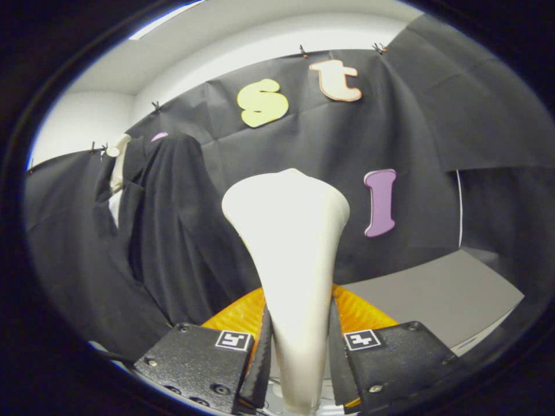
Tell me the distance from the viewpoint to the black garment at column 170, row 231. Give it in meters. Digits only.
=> 0.25
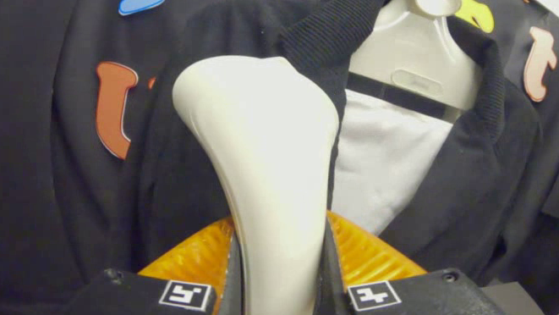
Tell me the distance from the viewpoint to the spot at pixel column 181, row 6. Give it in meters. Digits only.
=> 0.56
